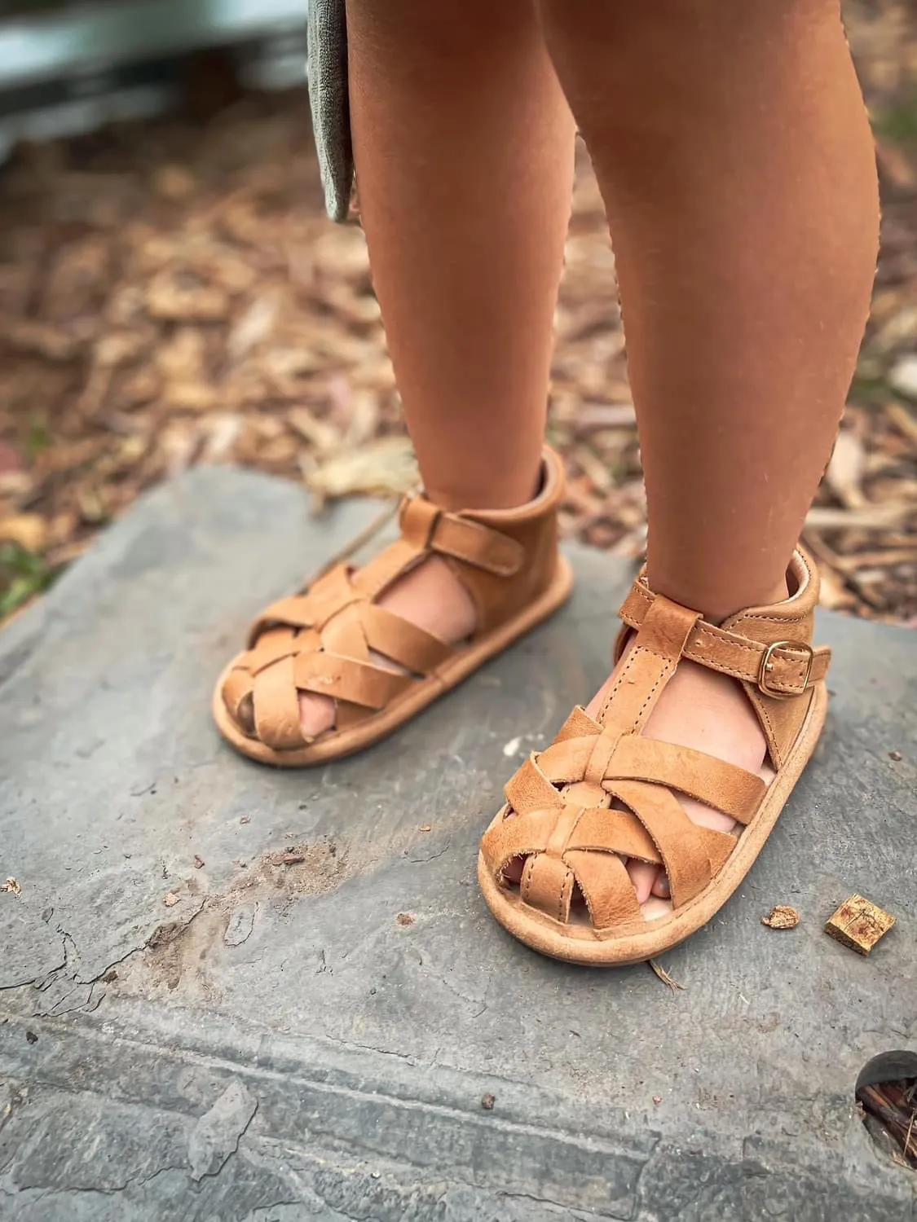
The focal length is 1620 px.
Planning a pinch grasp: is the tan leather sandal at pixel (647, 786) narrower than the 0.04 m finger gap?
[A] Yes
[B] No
B
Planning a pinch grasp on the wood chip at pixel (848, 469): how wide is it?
0.017 m
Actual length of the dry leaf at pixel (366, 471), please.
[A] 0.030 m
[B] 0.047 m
B
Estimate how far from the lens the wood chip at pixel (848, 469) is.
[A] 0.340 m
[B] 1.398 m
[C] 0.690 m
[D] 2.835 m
C
